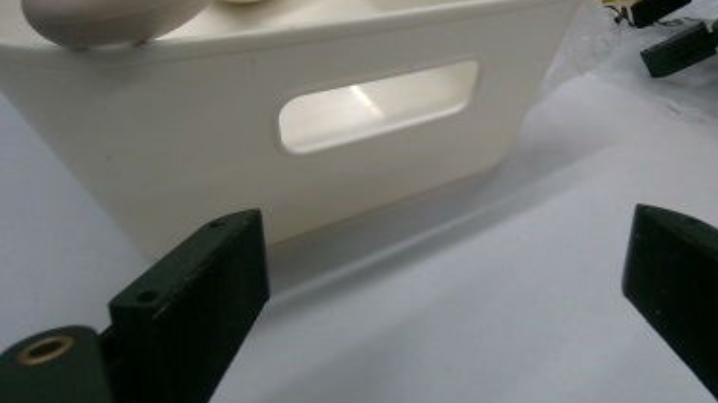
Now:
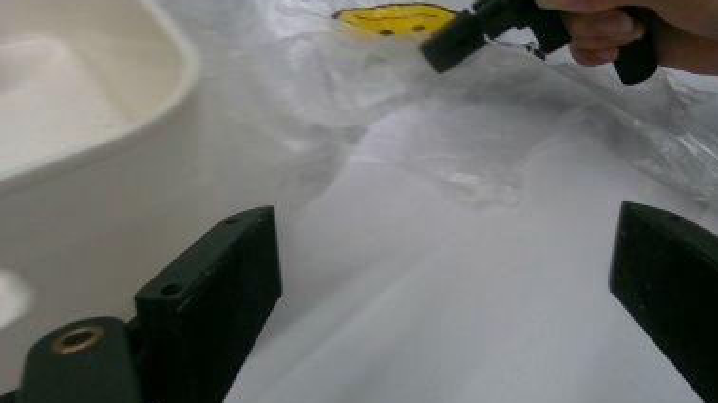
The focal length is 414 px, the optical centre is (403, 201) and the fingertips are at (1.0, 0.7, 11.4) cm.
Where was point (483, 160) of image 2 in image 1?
[689, 94]
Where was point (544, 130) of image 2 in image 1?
out of view
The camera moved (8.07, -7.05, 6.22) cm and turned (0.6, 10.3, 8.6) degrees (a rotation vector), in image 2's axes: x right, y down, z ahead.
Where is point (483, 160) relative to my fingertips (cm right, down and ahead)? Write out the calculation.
Same point in image 1: (689, 94)
Lens distortion: small
Corrected for the turn = (689, 94) rotated by (-0.6, -10.3, -8.6) degrees = (574, 76)
Parallax in x = 574 - 483 = 91 px
Pixels from centre = 574 - 403 = 171 px
Depth = (focal length * move right - pixels from centre * move ahead) / parallax = (414 * 8.07 - 171 * 6.22) / 91 = (3340.98 - 1063.62) / 91 = 2277.36 / 91 = 25.0 cm
Right of the camera = (x - centre x) * depth / focal length = (483 - 403) * 25.0 / 414 = 4.8 cm
Down from the camera = (y - centre y) * depth / focal length = (160 - 201) * 25.0 / 414 = -2.5 cm
From the fingertips = (right, down, depth) - fingertips = (4.8, -2.5, 25.0) - (1.0, 0.7, 11.4) = (3.8, -3.2, 13.6) cm
Between the fingers? no
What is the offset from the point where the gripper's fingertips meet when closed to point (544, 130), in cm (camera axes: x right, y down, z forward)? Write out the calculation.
Same point in image 1: out of view, so can't triangulate
Estimated depth ~ 27.9 cm
Right of the camera ~ 9.6 cm
Down from the camera ~ -4.9 cm
From the fingertips = (right, down, depth) - fingertips = (9.6, -4.9, 27.9) - (1.0, 0.7, 11.4) = (8.6, -5.6, 16.5) cm
Between the fingers? no
